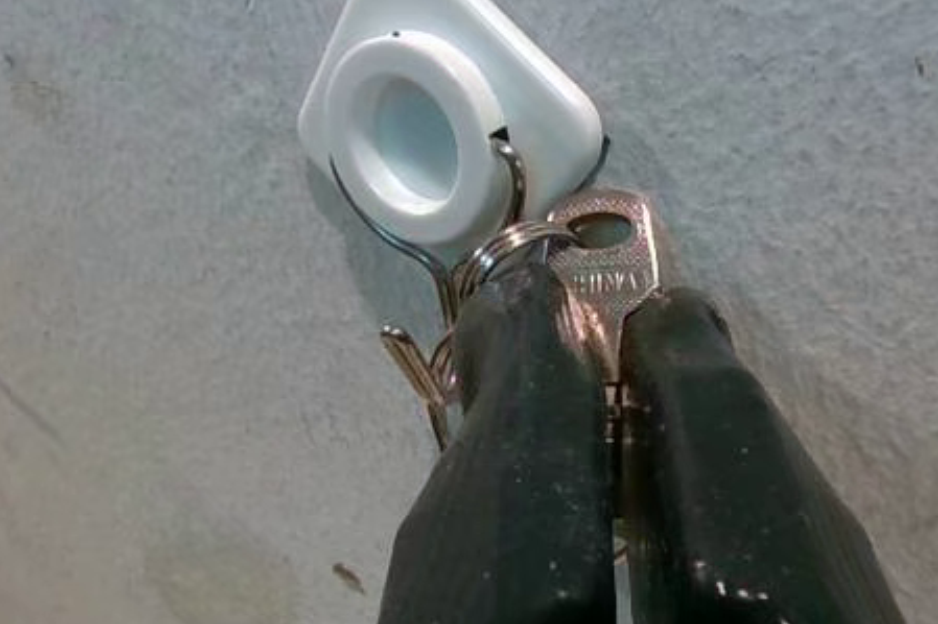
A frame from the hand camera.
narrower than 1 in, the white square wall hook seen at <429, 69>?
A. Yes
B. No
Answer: B. No
